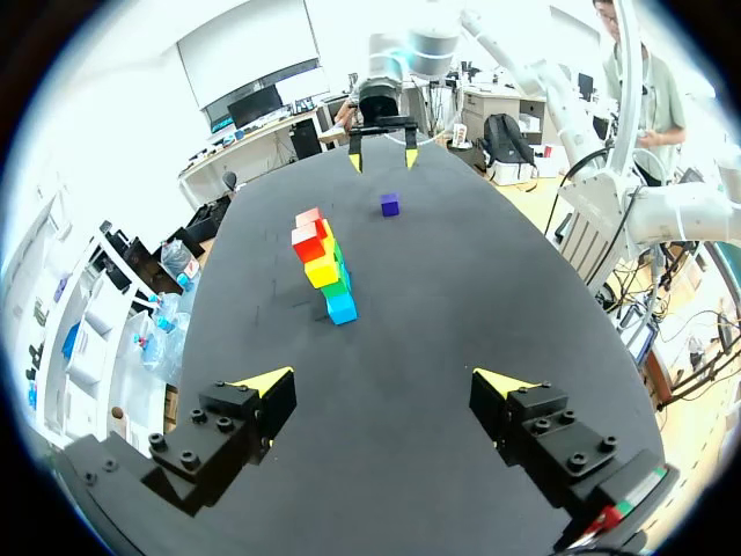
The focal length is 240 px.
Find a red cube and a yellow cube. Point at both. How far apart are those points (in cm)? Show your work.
Red cube: at (305, 238), depth ~ 25.5 cm
Yellow cube: at (322, 271), depth ~ 26.7 cm
Gap in the image plane ~ 4.1 cm
Depth gap = 26.7 - 25.5 = 1.2 cm
Total distance = sqrt(gap in the image plane**2 + depth gap**2) = sqrt(4.1**2 + 1.2**2) = 4.3 cm
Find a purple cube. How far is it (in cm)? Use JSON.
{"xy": [389, 202], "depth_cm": 42.3}
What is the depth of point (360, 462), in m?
0.21
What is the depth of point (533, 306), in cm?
28.0
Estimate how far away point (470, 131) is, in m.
1.78
